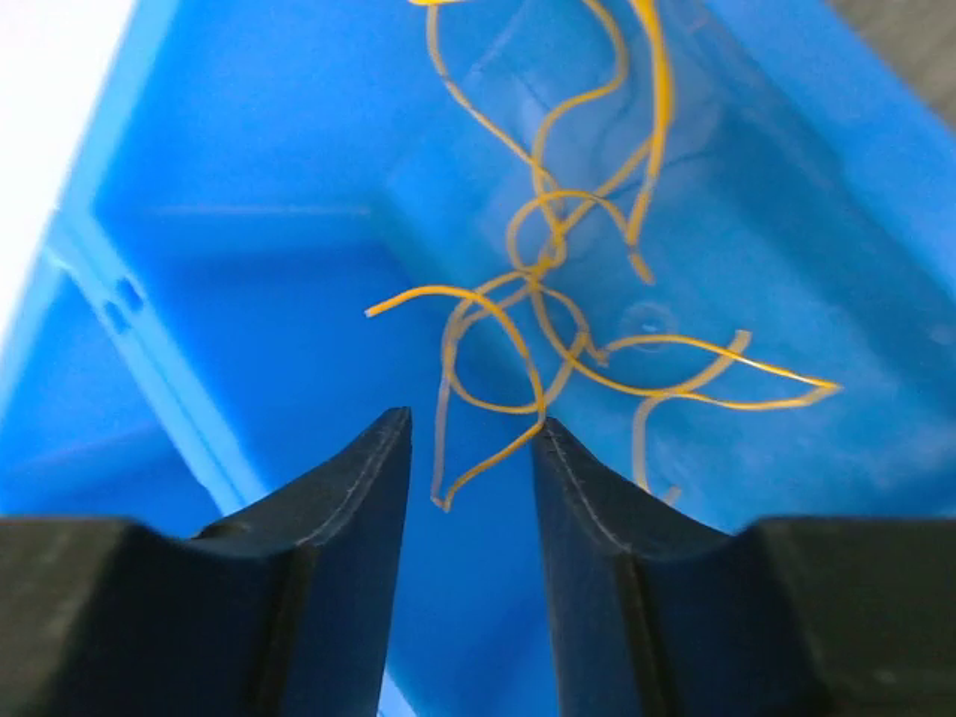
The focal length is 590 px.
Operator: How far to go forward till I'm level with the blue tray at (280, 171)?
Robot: about 0.084 meters
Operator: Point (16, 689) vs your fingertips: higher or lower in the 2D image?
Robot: lower
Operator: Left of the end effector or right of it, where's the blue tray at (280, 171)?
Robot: left
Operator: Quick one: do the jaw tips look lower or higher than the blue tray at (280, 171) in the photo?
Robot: lower
